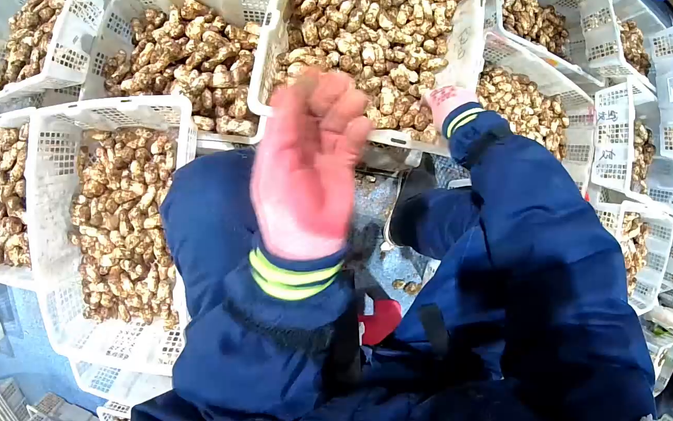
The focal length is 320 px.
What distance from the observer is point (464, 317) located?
0.403 metres

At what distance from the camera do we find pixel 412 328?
43.7 centimetres

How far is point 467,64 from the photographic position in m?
0.501

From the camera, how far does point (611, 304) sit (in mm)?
187

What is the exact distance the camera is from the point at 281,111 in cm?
21.3

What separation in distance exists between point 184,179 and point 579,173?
979 mm

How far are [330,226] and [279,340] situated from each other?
3.65 inches

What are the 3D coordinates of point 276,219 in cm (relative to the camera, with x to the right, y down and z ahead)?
(-3.9, 0.5, 20.8)

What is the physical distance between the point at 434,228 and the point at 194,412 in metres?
0.491

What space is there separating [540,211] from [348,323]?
27.4 centimetres

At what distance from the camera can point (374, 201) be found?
32.11 inches

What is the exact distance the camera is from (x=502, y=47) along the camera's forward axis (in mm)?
674

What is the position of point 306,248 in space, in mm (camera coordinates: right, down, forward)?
(-21, 26, 217)

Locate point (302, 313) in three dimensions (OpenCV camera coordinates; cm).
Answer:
(-2.4, 7.1, 21.3)

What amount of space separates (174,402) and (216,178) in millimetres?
222

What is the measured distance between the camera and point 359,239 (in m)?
0.831

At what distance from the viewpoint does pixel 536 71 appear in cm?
68.8
